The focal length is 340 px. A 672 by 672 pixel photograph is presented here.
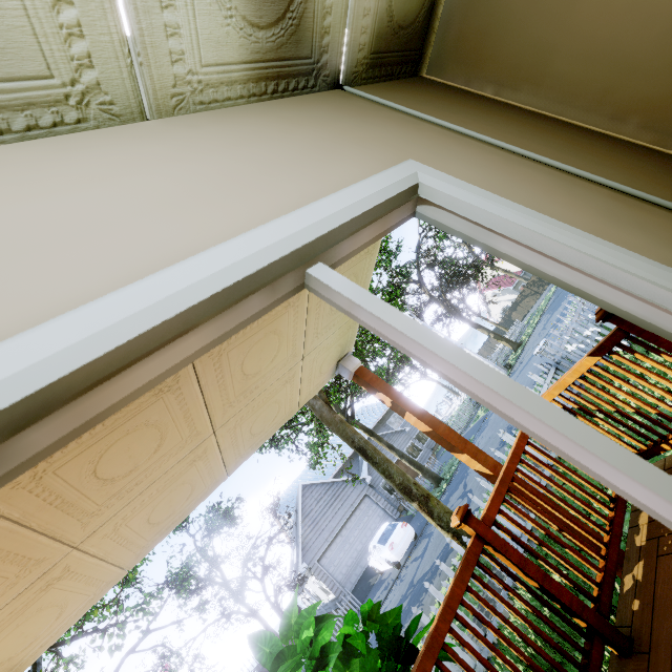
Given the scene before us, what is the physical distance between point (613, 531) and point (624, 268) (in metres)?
2.46

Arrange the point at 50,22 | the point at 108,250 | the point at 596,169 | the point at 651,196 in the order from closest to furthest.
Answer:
the point at 108,250 < the point at 50,22 < the point at 651,196 < the point at 596,169

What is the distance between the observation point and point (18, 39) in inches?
31.0

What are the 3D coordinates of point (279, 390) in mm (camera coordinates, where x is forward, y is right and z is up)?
(3141, -525, -505)

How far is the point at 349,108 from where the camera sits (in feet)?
4.81

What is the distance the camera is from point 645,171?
4.63 feet

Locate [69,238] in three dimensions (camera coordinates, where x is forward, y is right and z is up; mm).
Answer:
(651, -516, 188)

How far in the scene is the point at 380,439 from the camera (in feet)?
66.0

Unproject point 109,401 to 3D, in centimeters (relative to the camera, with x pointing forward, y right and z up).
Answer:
(51, -35, -10)

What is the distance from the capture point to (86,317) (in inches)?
20.3

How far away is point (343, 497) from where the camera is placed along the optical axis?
2205cm

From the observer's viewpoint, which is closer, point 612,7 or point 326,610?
point 612,7

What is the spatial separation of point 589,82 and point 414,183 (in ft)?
5.07

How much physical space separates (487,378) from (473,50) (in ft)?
7.49

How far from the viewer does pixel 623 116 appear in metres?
1.73

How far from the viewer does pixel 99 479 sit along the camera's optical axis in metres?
1.85

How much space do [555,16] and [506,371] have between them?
25049 millimetres

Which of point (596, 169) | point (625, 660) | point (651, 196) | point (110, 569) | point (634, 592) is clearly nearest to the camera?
point (651, 196)

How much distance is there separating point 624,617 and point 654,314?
7.85 ft

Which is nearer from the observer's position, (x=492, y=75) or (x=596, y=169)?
(x=596, y=169)

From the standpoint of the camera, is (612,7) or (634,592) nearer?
(612,7)

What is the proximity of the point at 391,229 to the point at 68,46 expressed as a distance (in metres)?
0.96

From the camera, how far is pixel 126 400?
1.76 feet
